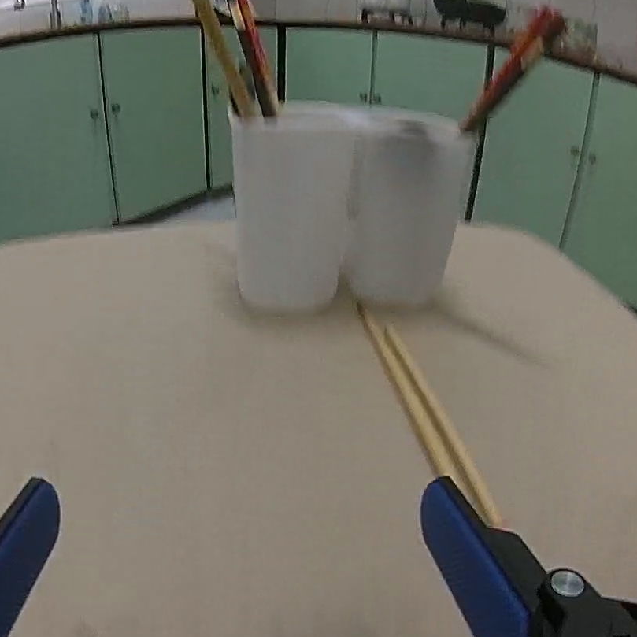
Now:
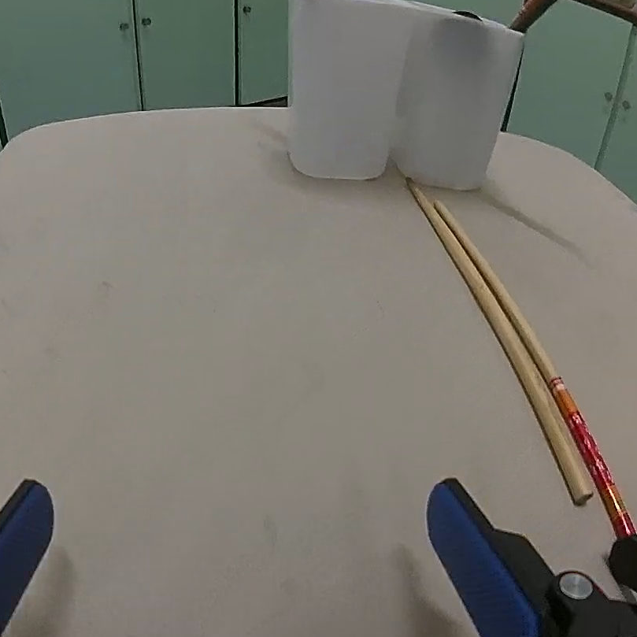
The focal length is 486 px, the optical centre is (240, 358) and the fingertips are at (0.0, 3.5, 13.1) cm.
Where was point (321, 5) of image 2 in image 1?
[262, 137]
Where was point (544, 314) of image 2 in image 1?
[487, 449]
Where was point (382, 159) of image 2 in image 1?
[331, 285]
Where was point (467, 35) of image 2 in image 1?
[412, 154]
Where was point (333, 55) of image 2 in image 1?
[274, 185]
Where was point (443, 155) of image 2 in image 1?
[394, 274]
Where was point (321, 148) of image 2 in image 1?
[269, 281]
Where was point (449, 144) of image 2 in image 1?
[399, 263]
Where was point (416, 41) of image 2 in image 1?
[360, 165]
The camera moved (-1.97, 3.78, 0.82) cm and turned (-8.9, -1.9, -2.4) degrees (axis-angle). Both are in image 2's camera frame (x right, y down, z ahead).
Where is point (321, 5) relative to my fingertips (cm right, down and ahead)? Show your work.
In image 1: (262, 137)
Lens distortion: too large to triangulate
Depth by eye ≈ 20.9 cm
Right of the camera ≈ 4.4 cm
Down from the camera ≈ -19.1 cm
Offset = (right, down, depth) - fingertips = (4.4, -19.1, 20.9) - (0.0, 3.5, 13.1) = (4.4, -22.6, 7.8) cm
Between the fingers? no
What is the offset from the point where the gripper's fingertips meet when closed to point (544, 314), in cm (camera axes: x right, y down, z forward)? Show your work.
In image 1: (487, 449)
Lens distortion: too large to triangulate
Depth by eye ≈ 20.3 cm
Right of the camera ≈ 14.8 cm
Down from the camera ≈ -2.1 cm
Offset = (right, down, depth) - fingertips = (14.8, -2.1, 20.3) - (0.0, 3.5, 13.1) = (14.8, -5.6, 7.2) cm
Between the fingers? no
